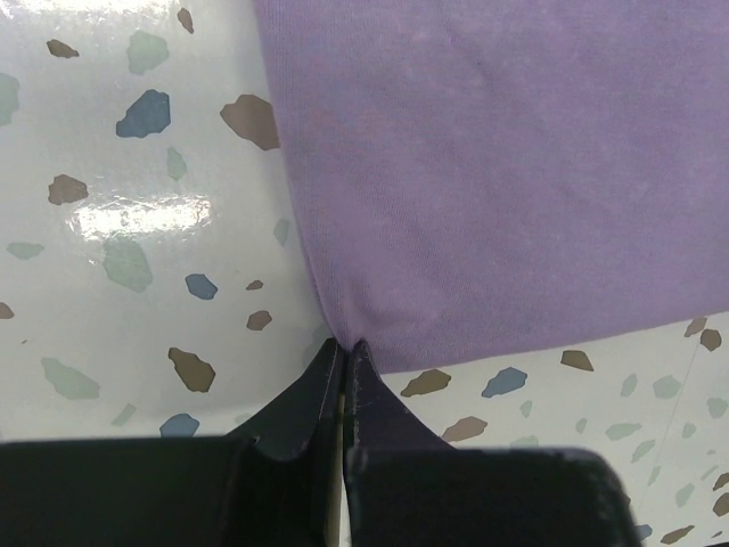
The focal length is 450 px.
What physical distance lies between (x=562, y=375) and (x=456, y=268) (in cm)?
7.3

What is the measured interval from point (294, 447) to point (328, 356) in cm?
5.8

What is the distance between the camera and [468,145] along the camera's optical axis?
0.414 feet

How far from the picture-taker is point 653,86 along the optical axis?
127 millimetres

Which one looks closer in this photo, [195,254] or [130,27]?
[130,27]

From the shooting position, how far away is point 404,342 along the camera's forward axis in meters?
0.151

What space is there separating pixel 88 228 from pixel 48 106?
0.103 feet

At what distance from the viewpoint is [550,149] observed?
13.1 centimetres

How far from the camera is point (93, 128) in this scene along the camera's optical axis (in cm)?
11.1

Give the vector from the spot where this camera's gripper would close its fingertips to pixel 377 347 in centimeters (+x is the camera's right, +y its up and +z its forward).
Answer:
(1.0, 0.1, 0.2)

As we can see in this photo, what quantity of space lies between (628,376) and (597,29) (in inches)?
5.29

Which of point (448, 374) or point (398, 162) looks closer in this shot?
point (398, 162)

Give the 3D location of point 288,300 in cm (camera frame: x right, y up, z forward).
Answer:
(-2.6, -0.7, 14.1)

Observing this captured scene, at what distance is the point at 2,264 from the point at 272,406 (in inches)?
3.61

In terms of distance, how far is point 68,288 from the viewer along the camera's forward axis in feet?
0.415

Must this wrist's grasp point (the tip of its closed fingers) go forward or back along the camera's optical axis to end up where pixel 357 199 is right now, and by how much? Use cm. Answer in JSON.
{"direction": "back", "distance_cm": 2.0}

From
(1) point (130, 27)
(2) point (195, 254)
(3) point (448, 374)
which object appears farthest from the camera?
(3) point (448, 374)

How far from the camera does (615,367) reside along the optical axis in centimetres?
18.0

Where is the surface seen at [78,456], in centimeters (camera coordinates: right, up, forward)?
(-2.2, -1.3, 3.2)

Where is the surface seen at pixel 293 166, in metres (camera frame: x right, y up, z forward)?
(-0.022, 0.030, 0.122)

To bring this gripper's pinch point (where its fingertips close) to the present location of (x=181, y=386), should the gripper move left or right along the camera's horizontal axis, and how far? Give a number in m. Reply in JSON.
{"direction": "left", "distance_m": 0.055}

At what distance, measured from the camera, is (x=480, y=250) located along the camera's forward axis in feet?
0.461

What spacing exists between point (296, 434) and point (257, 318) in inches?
2.85

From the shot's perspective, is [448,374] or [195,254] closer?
[195,254]

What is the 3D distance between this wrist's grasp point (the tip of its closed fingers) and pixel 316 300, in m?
0.020

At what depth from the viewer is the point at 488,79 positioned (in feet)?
0.391

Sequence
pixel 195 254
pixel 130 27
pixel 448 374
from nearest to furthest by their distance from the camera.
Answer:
pixel 130 27 → pixel 195 254 → pixel 448 374
